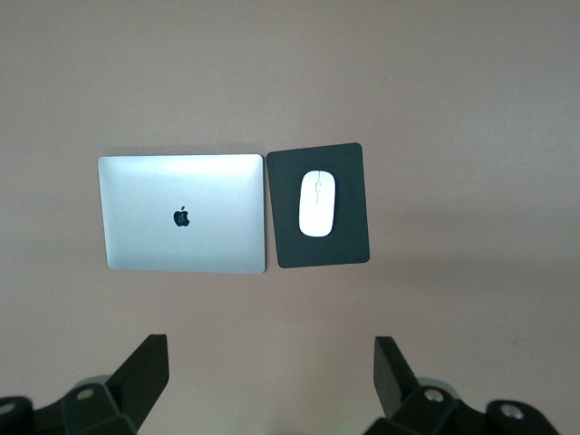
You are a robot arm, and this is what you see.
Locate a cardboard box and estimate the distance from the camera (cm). Cardboard box not visible
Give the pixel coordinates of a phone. Not visible
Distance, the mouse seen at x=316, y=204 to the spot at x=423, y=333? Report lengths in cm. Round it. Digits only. 31
